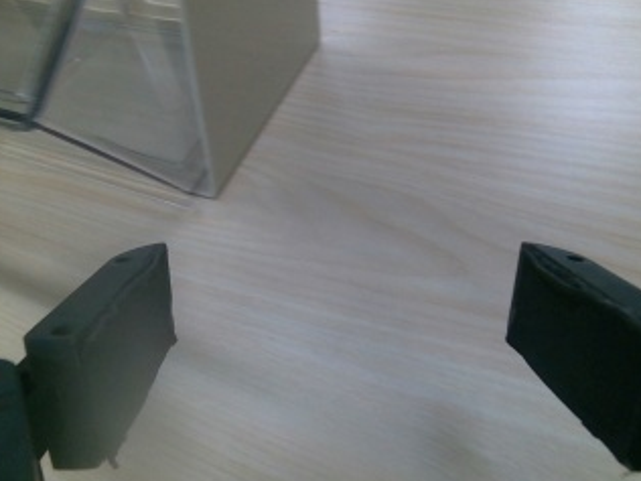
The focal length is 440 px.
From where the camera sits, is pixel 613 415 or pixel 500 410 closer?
pixel 613 415

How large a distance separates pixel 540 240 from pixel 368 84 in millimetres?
117

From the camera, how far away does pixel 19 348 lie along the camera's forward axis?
157mm

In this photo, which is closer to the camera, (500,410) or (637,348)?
(637,348)

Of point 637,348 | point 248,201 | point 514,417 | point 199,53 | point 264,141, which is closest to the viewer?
point 637,348

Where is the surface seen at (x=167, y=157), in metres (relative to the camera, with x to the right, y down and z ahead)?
(-0.074, -0.040, 0.208)

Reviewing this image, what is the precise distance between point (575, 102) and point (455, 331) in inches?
5.43

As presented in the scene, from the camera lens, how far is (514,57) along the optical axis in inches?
9.34

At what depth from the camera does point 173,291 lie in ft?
0.550

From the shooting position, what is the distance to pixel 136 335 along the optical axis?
3.14 inches

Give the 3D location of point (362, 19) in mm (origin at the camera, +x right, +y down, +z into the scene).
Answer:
(25, -134, 267)

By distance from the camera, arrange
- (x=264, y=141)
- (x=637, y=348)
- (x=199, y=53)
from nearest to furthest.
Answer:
(x=637, y=348) → (x=199, y=53) → (x=264, y=141)

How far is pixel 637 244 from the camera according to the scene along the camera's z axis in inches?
6.64

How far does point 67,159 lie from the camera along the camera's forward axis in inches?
8.40

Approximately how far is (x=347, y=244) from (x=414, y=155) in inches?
2.25

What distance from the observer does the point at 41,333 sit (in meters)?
0.061

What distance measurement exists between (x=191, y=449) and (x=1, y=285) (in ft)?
0.356

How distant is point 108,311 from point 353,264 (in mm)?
111

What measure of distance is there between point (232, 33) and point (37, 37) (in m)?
0.192

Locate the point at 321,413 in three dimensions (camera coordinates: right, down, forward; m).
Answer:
(0.000, 0.055, 0.140)

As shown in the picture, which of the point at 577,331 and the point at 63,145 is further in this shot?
the point at 63,145

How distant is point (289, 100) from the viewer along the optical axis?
0.228m

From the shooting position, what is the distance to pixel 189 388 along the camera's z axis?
0.479ft
